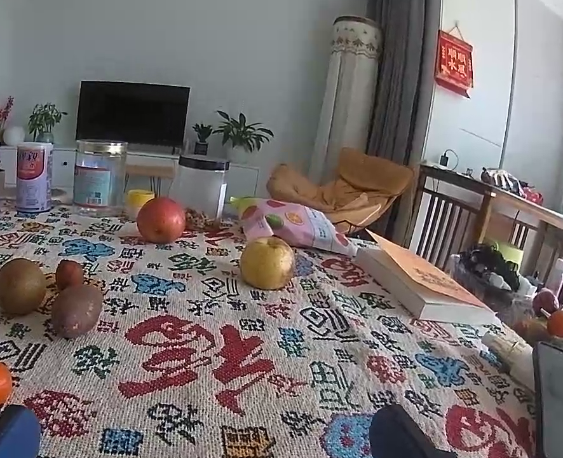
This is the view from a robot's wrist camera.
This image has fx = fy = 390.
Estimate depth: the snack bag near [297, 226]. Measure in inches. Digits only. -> 24.8
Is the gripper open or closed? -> The gripper is open.
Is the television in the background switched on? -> No, the television screen is dark.
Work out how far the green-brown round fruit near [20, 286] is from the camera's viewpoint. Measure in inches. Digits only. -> 10.5
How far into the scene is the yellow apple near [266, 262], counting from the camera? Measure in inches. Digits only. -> 17.2
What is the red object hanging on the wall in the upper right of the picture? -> It is a red hanging decoration bearing Chinese characters.
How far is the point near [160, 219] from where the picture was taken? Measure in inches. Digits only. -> 20.1
